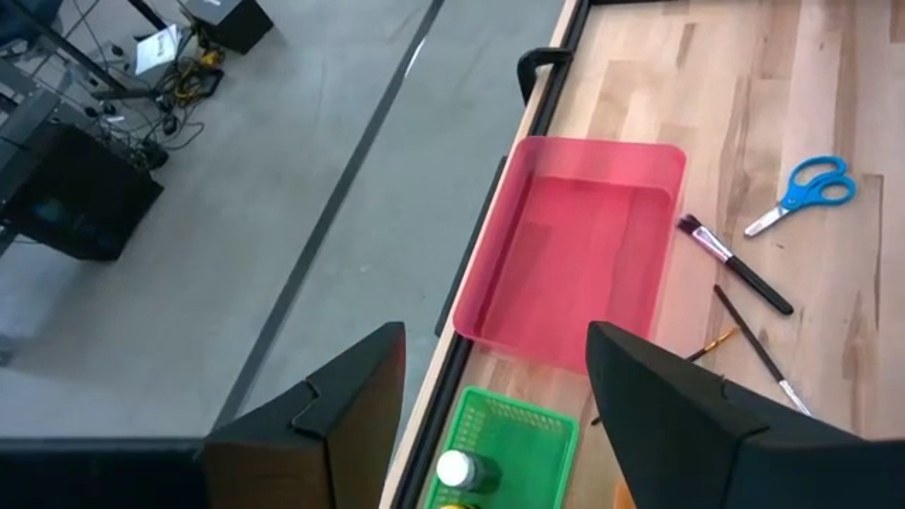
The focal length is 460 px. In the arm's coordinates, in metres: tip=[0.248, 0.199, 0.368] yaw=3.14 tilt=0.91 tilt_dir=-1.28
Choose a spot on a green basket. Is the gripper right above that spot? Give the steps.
Green basket: at (523, 436)
Spot straight below the gripper: (613, 465)
Gap right in the picture ≈ -0.082 m
Gap up in the picture ≈ 0.030 m
Picture right, in the arm's axes = (cos(yaw), sin(yaw)) = (cos(3.14), sin(3.14)) = (-1.000, 0.002)
Picture up, in the arm's axes = (-sin(yaw), cos(yaw)) = (-0.002, -1.000)
Move = gap right × picture right + gap up × picture up = -0.082 × (-1.000, 0.002) + 0.030 × (-0.002, -1.000) = (0.082, -0.030) m
Goal = tip + move = (0.248, 0.199) + (0.082, -0.030) = (0.330, 0.169) m
Length of the move = √(0.082² + (-0.030)²) = 0.087 m
Lined up (within 0.02 m)? 0.087 ≥ 0.02, so no
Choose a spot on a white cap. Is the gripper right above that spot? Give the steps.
White cap: at (454, 464)
Spot straight below the gripper: (613, 465)
Gap right in the picture ≈ -0.119 m
Gap up in the picture ≈ -0.003 m
Picture right, in the arm's axes = (cos(yaw), sin(yaw)) = (cos(3.14), sin(3.14)) = (-1.000, 0.002)
Picture up, in the arm's axes = (-sin(yaw), cos(yaw)) = (-0.002, -1.000)
Move = gap right × picture right + gap up × picture up = -0.119 × (-1.000, 0.002) + (-0.003) × (-0.002, -1.000) = (0.119, 0.003) m
Goal = tip + move = (0.248, 0.199) + (0.119, 0.003) = (0.367, 0.202) m
Length of the move = √(0.119² + 0.003²) = 0.119 m
Lined up (within 0.02 m)? 0.119 ≥ 0.02, so no
